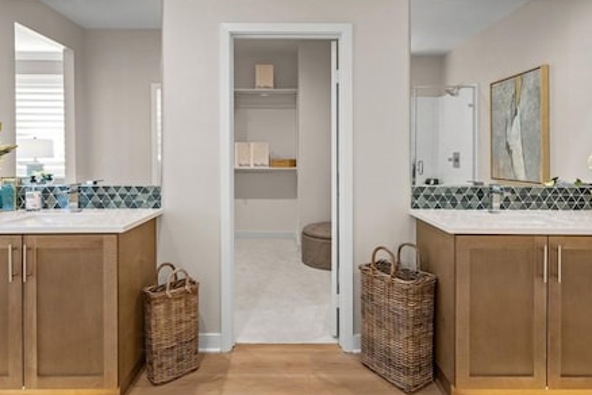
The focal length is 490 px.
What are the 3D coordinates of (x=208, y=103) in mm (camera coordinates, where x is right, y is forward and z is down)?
(-518, 2905, -558)

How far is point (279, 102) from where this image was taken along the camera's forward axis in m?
6.27

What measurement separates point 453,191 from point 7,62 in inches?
110

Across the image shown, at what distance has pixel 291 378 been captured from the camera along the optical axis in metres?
2.65

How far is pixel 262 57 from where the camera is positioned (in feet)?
20.1

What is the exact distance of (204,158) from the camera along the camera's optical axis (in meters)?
2.93

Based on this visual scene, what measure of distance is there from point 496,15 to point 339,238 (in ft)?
5.33

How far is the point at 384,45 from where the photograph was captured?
292 centimetres

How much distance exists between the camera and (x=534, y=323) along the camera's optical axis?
7.58 ft

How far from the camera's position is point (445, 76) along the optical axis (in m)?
2.95

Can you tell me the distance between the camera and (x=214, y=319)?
3002 mm

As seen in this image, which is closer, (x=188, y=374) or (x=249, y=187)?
(x=188, y=374)

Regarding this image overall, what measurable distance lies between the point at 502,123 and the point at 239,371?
2092 mm

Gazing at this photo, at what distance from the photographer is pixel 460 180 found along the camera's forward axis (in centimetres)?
301

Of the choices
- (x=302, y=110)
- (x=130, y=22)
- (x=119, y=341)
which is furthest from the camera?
(x=302, y=110)

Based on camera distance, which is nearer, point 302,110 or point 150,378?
point 150,378

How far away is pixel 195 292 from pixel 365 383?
102cm

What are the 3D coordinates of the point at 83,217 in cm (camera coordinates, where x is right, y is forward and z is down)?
(-110, 252, 10)

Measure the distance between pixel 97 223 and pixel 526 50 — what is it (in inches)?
103

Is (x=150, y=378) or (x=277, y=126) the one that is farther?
(x=277, y=126)

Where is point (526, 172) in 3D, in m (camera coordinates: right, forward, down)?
(1.38, 3.00, -0.15)

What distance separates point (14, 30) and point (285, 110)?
12.4ft

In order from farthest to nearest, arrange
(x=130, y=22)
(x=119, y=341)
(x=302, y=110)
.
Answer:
(x=302, y=110)
(x=130, y=22)
(x=119, y=341)
